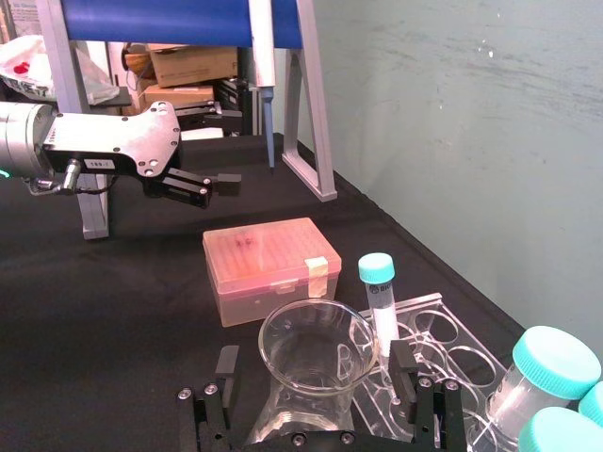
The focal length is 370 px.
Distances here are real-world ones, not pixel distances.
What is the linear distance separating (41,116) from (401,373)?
302 millimetres

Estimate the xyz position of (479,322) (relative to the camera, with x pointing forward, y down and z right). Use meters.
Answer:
(0.360, 0.093, 0.175)

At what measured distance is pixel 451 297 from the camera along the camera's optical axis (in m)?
0.389

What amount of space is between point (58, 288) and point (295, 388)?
331mm

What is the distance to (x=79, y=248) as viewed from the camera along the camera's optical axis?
0.415 meters

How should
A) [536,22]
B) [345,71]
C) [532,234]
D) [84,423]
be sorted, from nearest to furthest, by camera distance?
[84,423] → [536,22] → [532,234] → [345,71]

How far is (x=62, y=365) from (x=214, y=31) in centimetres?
36.2

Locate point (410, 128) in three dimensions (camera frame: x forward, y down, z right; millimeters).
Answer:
(836, -223, 249)

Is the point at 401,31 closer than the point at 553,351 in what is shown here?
No

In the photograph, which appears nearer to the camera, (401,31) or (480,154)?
(480,154)

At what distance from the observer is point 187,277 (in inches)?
15.22

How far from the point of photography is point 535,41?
1.835 feet

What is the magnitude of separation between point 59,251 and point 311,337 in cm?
36.4

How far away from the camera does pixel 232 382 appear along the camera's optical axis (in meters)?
0.139

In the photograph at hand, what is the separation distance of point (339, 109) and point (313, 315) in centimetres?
101.1

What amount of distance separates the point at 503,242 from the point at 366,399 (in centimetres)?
52.0

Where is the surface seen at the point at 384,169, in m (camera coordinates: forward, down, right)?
(0.950, -0.146, 0.217)

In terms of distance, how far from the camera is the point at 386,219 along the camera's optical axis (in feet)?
1.691

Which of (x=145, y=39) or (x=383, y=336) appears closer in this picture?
(x=383, y=336)

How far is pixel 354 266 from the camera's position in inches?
16.78

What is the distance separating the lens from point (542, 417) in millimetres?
148

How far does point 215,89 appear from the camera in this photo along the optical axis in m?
1.647

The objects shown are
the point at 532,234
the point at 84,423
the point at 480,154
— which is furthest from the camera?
the point at 480,154
